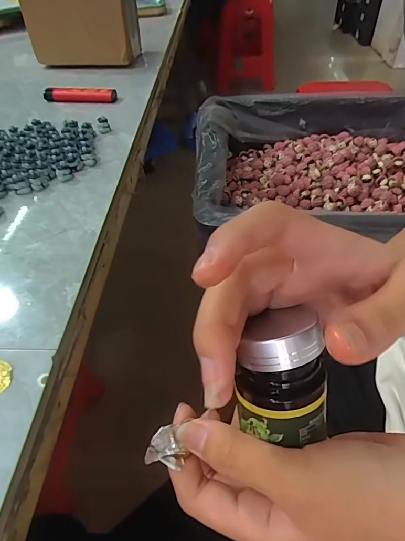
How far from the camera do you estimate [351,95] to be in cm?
71.7

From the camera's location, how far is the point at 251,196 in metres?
0.616

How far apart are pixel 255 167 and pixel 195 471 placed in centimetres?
58.6

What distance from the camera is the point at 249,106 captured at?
28.29 inches

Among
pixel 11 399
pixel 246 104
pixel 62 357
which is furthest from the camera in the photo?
pixel 246 104

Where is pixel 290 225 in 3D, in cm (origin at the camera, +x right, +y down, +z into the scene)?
(3.4, -1.7, 13.9)

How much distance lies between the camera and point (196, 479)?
0.566ft

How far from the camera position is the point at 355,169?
63.9 centimetres

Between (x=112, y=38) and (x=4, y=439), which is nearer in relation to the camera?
(x=4, y=439)

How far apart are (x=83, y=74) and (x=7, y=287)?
1.215ft

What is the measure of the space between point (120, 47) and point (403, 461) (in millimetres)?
511

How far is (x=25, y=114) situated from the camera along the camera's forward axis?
383mm

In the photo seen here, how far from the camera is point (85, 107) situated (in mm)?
394

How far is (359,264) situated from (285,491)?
9.6 cm

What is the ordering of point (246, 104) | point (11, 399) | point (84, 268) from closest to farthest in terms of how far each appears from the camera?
1. point (11, 399)
2. point (84, 268)
3. point (246, 104)

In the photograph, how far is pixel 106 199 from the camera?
0.267m

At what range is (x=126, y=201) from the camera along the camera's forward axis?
298mm

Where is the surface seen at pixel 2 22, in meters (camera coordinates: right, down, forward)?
(-0.347, -0.429, 0.631)

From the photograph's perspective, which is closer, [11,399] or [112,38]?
[11,399]

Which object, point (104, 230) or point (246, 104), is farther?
point (246, 104)

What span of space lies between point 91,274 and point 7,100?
0.308 m

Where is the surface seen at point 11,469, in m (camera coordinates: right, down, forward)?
(-0.075, 0.078, 0.142)

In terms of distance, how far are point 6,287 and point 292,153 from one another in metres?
0.582
